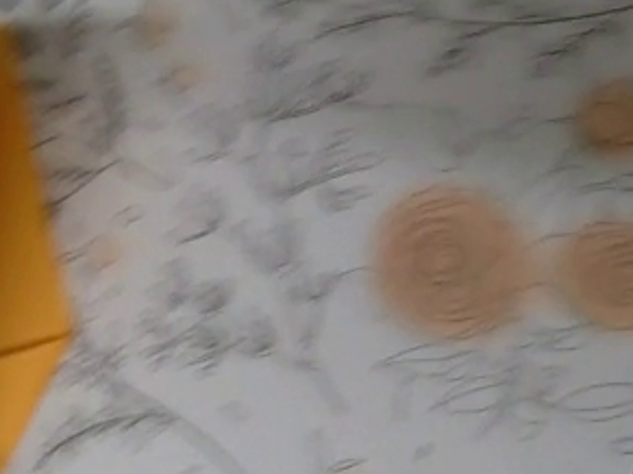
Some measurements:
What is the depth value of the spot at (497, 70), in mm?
220mm, roughly.
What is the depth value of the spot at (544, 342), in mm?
214mm, roughly.
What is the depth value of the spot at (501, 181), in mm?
218mm, roughly.
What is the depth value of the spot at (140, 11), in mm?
243mm, roughly.
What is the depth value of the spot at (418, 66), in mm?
224mm, roughly.
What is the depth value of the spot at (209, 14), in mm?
238mm, roughly.
